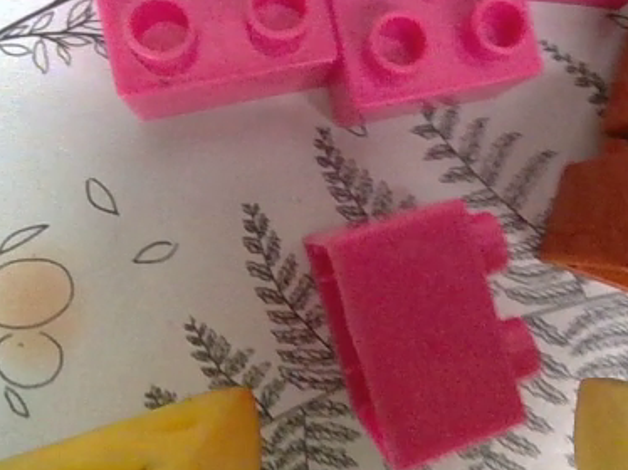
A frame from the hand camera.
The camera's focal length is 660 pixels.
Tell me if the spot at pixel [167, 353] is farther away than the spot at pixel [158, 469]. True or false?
True
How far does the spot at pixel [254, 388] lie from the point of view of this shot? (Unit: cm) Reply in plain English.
11.3 cm, roughly.
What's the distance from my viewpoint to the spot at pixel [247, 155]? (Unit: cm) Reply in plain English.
It's roughly 11.3 cm from the lens.
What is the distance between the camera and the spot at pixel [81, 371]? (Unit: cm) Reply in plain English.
The depth is 11.0 cm.
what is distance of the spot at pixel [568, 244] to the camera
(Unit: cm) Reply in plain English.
About 10.8 cm.
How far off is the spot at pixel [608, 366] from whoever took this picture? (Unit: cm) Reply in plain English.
12.0 cm.
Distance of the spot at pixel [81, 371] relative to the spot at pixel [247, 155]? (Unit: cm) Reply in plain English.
I'd say 4.3 cm.
